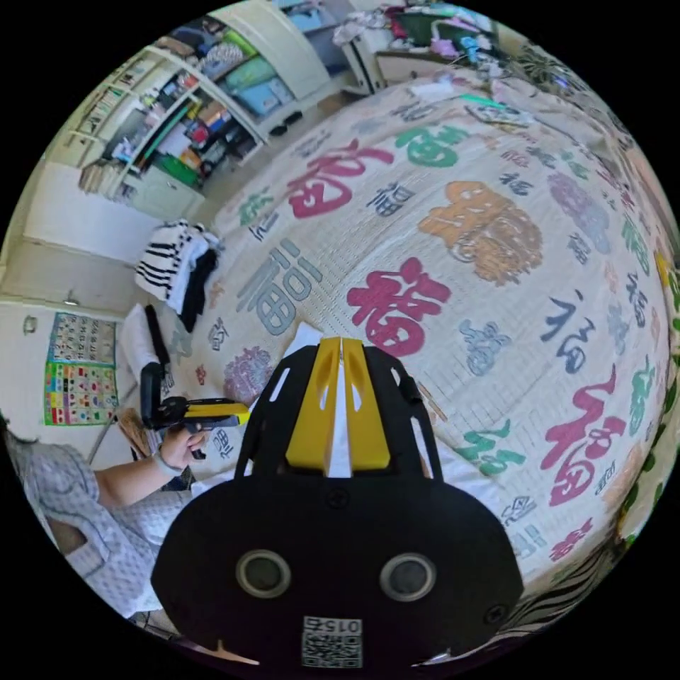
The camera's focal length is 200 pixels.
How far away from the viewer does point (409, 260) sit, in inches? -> It's about 8.8 inches away.
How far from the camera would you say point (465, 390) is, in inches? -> Close to 7.7 inches.
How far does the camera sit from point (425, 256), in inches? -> I'd say 8.5 inches.
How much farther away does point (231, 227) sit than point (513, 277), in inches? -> Something like 6.5 inches.
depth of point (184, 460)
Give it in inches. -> Roughly 9.0 inches from the viewpoint.
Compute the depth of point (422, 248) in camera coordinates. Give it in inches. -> Depth: 8.6 inches.
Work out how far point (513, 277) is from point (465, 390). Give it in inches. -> Just about 5.9 inches.
